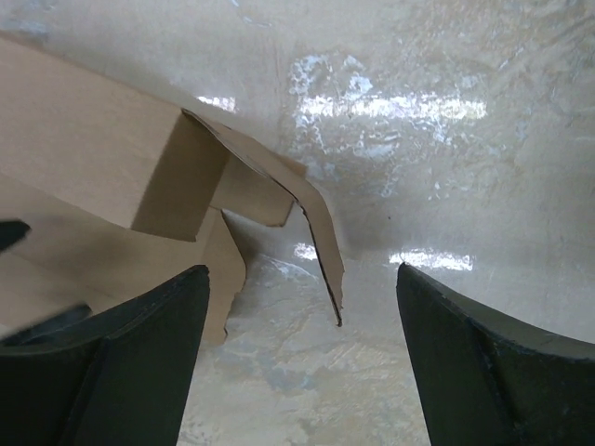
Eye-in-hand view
(1) How far apart sideways are the gripper tips and the cardboard at pixel <104, 160>, and in what direction?
Solution: 7 cm to the left.
(2) Determine if the end effector, advanced 3.3 cm along its pointing direction, would still be short of the cardboard at pixel <104, 160>. Answer yes or no.
Solution: No.
